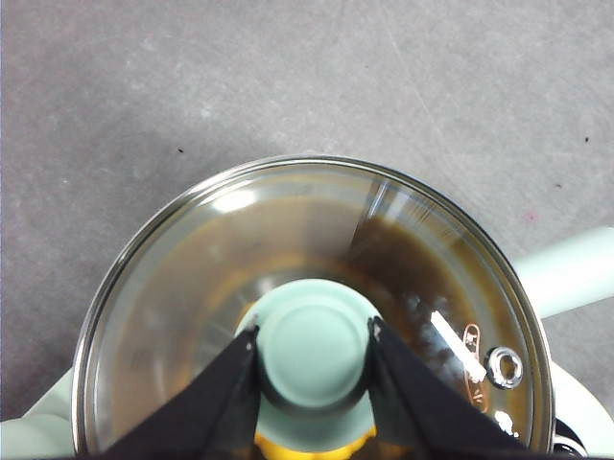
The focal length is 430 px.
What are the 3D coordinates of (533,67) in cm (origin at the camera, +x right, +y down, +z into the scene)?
(18.9, -14.1, 37.8)

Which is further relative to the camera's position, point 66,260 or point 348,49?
point 348,49

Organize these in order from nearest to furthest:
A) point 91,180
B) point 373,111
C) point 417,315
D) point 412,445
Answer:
point 412,445
point 417,315
point 91,180
point 373,111

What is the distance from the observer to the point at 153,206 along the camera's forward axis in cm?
32.2

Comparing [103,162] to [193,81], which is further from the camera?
[193,81]

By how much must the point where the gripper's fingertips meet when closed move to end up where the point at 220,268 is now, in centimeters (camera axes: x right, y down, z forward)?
(-3.5, -1.6, 3.5)

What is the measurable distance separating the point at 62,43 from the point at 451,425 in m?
0.427

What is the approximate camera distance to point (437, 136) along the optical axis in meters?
0.351

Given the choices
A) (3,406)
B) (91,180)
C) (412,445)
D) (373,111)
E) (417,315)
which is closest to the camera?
(412,445)

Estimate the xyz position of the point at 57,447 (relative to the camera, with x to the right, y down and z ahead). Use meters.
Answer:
(-0.113, 0.095, 0.191)

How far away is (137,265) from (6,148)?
0.263 m

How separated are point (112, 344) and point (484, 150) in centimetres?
30.3

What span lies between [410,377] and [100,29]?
40.9 cm

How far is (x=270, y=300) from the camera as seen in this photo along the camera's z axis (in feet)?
0.381

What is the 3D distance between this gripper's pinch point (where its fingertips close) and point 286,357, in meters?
0.020

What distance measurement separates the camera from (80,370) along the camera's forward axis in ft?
0.473

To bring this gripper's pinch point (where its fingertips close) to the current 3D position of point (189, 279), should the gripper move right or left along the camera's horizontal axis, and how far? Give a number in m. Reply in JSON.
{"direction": "left", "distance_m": 0.046}

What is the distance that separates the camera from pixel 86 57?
1.204 feet

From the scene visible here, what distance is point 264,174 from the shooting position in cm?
16.7

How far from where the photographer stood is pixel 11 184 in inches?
12.82

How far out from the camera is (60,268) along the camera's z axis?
304 millimetres

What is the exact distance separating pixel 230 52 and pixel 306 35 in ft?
0.221

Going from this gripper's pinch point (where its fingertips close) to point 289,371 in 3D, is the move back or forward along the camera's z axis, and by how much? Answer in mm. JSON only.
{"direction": "back", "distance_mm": 19}

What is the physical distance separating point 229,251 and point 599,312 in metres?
0.277

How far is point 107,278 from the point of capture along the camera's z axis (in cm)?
15.3

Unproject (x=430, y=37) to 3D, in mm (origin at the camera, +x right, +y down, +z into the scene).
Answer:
(102, -170, 386)

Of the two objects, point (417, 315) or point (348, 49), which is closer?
point (417, 315)
